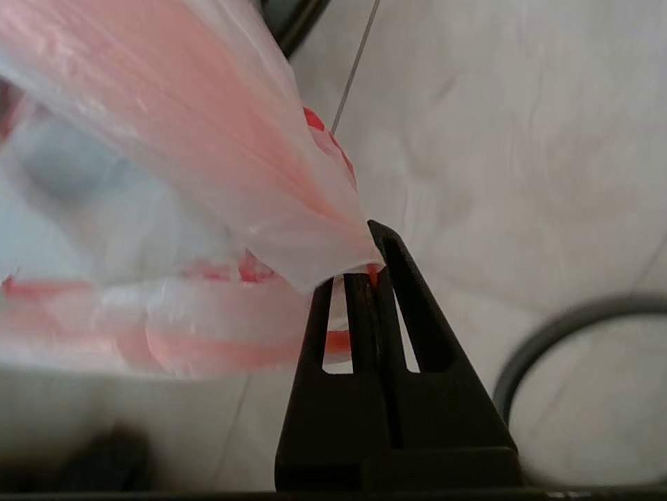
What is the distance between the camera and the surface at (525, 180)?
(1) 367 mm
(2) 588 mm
(1)
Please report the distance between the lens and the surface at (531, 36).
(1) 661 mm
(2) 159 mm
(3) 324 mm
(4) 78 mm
(3)
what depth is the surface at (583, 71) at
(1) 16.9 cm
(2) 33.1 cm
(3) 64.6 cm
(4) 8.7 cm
(2)
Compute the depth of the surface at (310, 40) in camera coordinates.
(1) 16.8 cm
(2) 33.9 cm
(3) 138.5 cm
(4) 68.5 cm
(2)
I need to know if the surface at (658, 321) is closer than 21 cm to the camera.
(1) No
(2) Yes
(1)
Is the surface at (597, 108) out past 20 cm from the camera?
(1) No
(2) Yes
(2)
